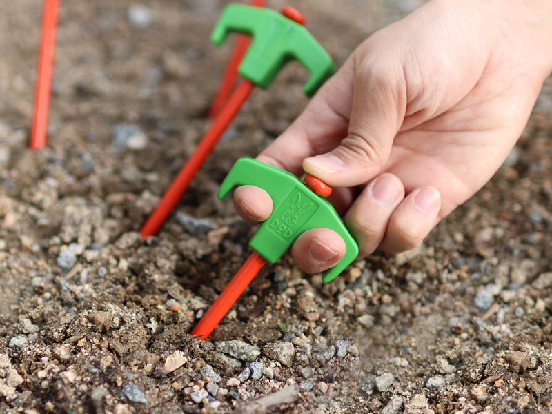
Tell me the distance between the camera and the orange peg in soil seen at <196, 159>. Answer in inches. -> ~9.0 inches.
